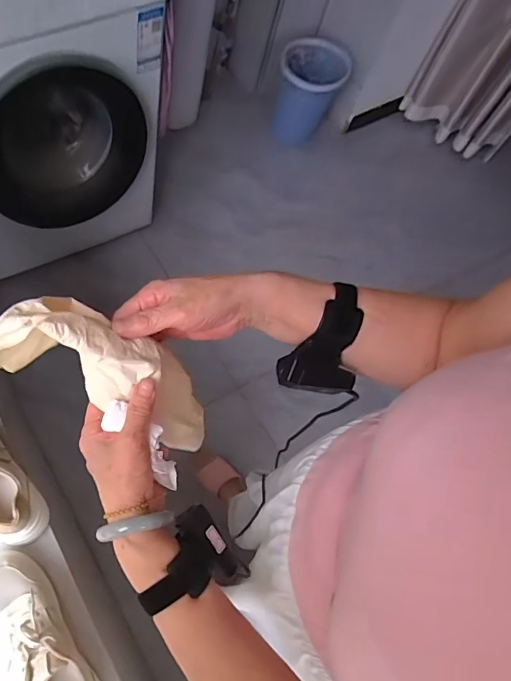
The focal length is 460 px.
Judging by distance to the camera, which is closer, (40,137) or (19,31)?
(19,31)

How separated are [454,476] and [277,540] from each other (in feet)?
0.937

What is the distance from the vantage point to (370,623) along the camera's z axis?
247mm

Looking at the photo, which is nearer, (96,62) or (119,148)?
(96,62)

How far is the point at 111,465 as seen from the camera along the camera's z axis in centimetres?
37.1

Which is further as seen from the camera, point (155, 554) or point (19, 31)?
point (19, 31)

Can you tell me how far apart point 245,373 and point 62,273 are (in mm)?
782

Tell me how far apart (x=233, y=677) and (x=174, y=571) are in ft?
0.298

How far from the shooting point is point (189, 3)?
1.515 metres

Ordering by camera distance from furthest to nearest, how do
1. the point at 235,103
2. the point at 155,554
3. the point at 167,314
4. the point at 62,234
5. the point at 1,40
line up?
the point at 235,103
the point at 62,234
the point at 1,40
the point at 167,314
the point at 155,554

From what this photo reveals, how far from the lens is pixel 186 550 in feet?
1.216

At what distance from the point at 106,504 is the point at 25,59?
3.301 feet

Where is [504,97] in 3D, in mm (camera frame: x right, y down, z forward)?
(930, -937, 2343)

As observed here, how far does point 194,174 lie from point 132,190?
16.62 inches

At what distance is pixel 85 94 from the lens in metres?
1.136

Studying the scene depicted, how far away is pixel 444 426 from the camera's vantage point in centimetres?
26.7

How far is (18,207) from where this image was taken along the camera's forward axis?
1.243 meters

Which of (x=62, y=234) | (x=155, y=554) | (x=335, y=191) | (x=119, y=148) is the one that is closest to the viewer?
(x=155, y=554)

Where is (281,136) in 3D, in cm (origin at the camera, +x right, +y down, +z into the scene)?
(4.1, -78.4, 206.6)

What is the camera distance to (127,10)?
103.3 centimetres

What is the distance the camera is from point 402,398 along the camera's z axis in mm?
319

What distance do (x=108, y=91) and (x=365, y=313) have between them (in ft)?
3.306

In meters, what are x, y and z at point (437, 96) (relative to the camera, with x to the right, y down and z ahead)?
(0.685, -0.980, 2.362)
